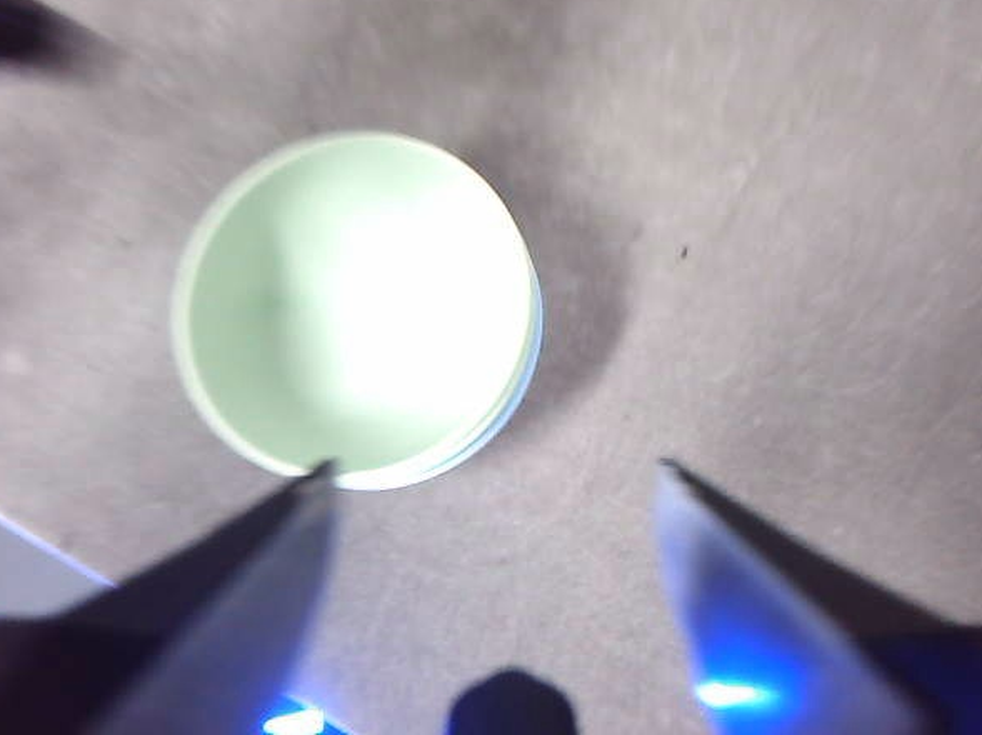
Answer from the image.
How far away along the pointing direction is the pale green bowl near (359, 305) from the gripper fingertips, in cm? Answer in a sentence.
Ignoring sideways offset, the pale green bowl is ahead of the fingertips along the gripper's axis by 22.1 cm.
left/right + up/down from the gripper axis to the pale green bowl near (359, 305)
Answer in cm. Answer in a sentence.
In gripper coordinates, pointing the fingers straight at the pale green bowl near (359, 305) calls for a shift of 6.6 cm to the left and 4.5 cm down.
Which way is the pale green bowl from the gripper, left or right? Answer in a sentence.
Compared with the jaws, the pale green bowl is off to the left.
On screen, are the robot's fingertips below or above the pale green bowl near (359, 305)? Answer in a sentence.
In the photo, the robot's fingertips are below the pale green bowl near (359, 305).
